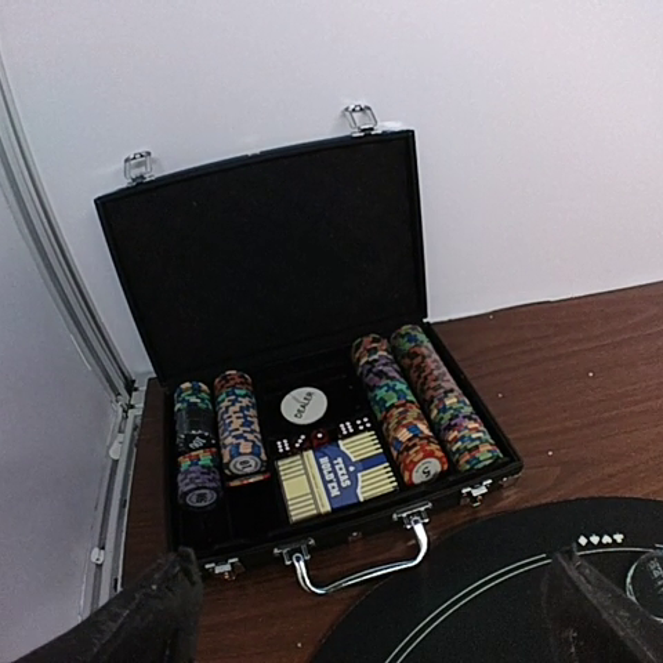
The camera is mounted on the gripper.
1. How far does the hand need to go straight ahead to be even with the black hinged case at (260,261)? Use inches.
14.0 inches
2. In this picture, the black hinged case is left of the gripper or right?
Left
